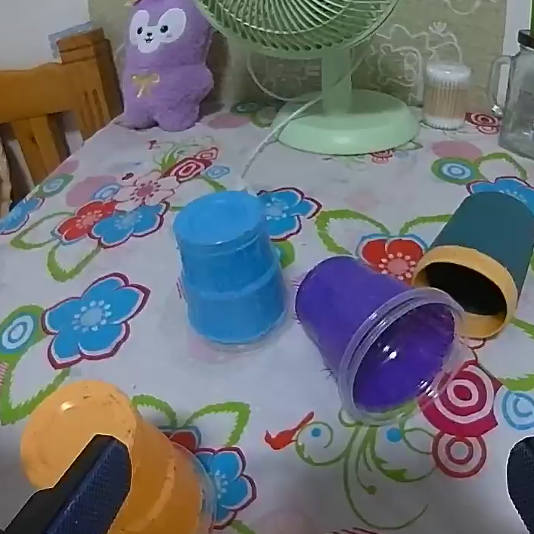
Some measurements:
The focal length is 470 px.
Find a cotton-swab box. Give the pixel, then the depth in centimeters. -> (446, 94), 49.8 cm
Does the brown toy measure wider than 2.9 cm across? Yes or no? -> not found
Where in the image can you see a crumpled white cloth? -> not found
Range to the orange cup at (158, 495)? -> about 16.7 cm
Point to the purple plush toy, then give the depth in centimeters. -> (162, 53), 49.7 cm
